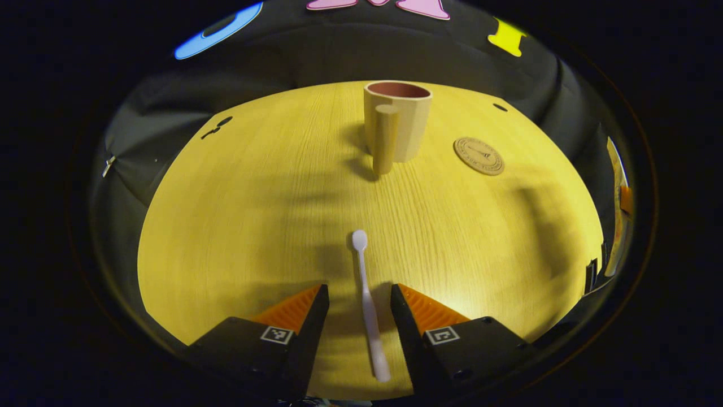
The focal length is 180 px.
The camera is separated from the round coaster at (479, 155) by twenty-four centimetres.
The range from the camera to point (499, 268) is fifteen centimetres.
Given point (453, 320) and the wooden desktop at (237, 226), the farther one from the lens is the wooden desktop at (237, 226).
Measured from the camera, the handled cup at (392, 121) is fourteen centimetres away.
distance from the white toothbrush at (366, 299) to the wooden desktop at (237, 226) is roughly seventeen centimetres
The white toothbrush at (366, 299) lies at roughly fourteen centimetres from the camera.
